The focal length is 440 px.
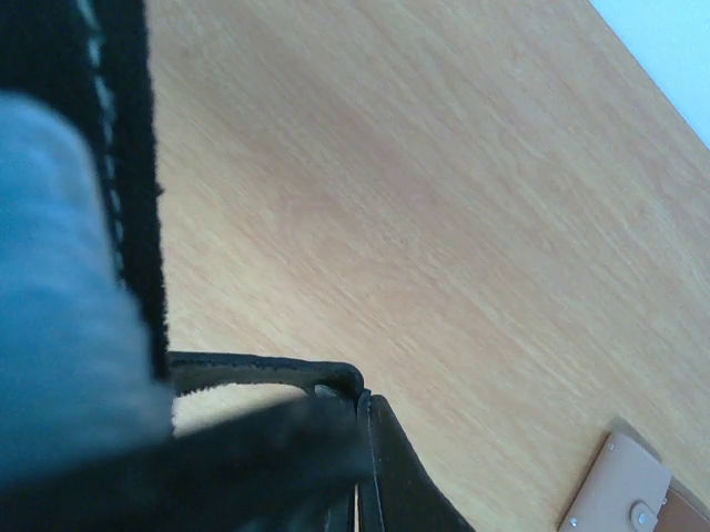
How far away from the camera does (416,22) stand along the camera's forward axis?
362mm

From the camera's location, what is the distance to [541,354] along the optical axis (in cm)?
38.3

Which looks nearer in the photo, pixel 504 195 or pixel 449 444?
pixel 449 444

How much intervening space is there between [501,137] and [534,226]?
0.274 ft

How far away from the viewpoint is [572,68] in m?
0.41

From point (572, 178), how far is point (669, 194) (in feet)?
0.41

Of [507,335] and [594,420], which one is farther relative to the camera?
[594,420]

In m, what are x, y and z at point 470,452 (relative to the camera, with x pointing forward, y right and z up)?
(0.356, 0.098, -0.156)

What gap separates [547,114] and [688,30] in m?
0.15

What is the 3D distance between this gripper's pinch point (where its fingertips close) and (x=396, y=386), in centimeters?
25.4

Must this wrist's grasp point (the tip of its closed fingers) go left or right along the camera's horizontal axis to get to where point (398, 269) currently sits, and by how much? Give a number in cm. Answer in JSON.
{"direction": "right", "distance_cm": 3.6}

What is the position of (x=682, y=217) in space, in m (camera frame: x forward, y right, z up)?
(0.446, 0.342, 0.047)

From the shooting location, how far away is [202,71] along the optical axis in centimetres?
30.7

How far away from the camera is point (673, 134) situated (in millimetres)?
449

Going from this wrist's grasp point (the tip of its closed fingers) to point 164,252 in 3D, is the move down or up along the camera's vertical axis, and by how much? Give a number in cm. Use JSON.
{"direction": "up", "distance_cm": 4.1}

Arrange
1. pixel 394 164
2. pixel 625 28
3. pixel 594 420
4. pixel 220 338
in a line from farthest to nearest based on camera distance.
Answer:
1. pixel 625 28
2. pixel 594 420
3. pixel 394 164
4. pixel 220 338

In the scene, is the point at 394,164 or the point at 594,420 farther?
the point at 594,420

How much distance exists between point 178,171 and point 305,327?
5.56 inches

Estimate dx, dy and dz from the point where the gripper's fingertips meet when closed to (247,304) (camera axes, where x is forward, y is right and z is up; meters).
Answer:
(0.213, -0.074, 0.005)

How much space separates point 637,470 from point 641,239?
0.21 meters

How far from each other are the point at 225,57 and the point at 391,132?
0.444 ft

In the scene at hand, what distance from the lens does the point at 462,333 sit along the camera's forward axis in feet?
1.18

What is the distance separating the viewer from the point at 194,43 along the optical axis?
30.7cm

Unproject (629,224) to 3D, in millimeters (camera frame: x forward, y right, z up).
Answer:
(423, 272, 38)

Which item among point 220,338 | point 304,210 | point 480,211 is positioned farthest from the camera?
point 480,211

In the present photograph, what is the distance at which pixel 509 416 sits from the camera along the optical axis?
14.54 inches

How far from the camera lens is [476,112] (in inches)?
14.78
